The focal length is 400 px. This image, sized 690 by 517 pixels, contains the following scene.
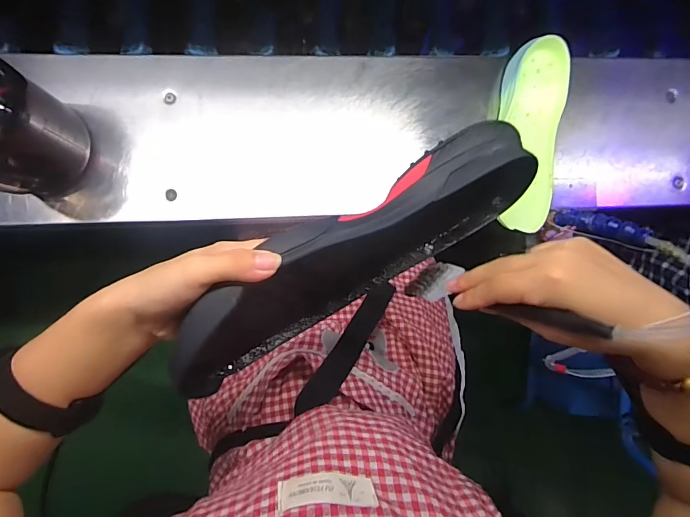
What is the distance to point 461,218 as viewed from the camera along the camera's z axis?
0.354 m

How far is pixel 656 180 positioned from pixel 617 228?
8.80 inches

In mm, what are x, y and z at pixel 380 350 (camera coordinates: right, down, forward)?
(47, 124, 542)

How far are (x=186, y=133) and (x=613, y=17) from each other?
757 mm

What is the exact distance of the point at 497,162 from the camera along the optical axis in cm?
29.5

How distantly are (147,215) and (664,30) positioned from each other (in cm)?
92.1

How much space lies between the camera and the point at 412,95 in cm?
60.6

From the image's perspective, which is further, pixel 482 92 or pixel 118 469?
pixel 482 92

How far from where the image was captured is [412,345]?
533mm

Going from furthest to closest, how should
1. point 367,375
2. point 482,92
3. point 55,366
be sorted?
point 482,92, point 367,375, point 55,366

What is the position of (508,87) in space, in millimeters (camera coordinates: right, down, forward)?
(243, -254, 598)

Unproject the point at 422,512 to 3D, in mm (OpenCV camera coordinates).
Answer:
(53, 174, 276)

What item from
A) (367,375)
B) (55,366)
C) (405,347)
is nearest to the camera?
(55,366)

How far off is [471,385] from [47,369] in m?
1.407

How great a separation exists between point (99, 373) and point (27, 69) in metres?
0.501

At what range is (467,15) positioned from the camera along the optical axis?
73.3 centimetres

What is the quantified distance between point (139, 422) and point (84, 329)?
31.4 cm

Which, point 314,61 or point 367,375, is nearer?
point 367,375

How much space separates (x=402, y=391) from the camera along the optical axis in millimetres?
480

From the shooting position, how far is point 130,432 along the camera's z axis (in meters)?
0.506

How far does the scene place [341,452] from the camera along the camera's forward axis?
1.011 ft

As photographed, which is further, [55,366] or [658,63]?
[658,63]

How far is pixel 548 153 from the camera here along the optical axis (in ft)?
1.941
